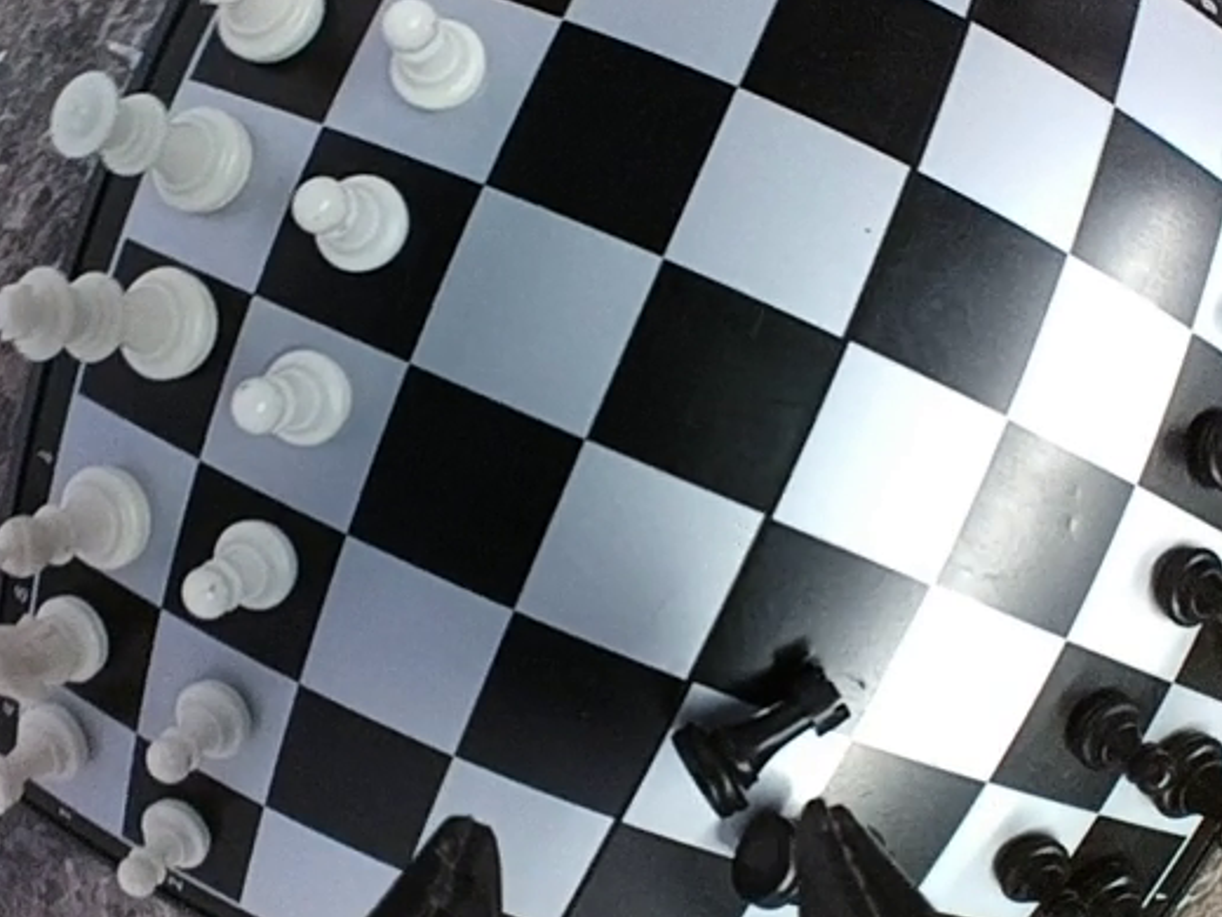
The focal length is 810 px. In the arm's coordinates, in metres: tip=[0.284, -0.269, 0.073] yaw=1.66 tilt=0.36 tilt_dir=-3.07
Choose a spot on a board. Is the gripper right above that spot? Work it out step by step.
Board: pixel (804, 313)
Spot straight below the gripper: (646, 717)
Gap right in the image ~ 0.026 m
Gap up in the image ~ 0.068 m
Image right, in the arm's axes = (cos(yaw), sin(yaw)) = (cos(1.66), sin(1.66)) = (-0.089, 0.996)
Image up, in the arm's axes = (-sin(yaw), cos(yaw)) = (-0.996, -0.089)
Move = gap right * image right + gap up * image up = 0.026 * (-0.089, 0.996) + 0.068 * (-0.996, -0.089) = (-0.070, 0.020) m
Target = tip + move = (0.284, -0.269) + (-0.070, 0.020) = (0.214, -0.249) m
Length of the move = sqrt((-0.070)**2 + 0.020**2) = 0.073 m
Lined up (within 0.02 m)? 0.073 >= 0.02, so no
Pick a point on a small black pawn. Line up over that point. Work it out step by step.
Small black pawn: pixel (1197, 593)
Spot straight below the gripper: (646, 717)
Gap right in the image ~ 0.102 m
Gap up in the image ~ 0.018 m
Image right, in the arm's axes = (cos(yaw), sin(yaw)) = (cos(1.66), sin(1.66)) = (-0.089, 0.996)
Image up, in the arm's axes = (-sin(yaw), cos(yaw)) = (-0.996, -0.089)
Move = gap right * image right + gap up * image up = 0.102 * (-0.089, 0.996) + 0.018 * (-0.996, -0.089) = (-0.027, 0.100) m
Target = tip + move = (0.284, -0.269) + (-0.027, 0.100) = (0.257, -0.169) m
Length of the move = sqrt((-0.027)**2 + 0.100**2) = 0.104 m
Lined up to begin with (within 0.02 m)? 0.104 >= 0.02, so no
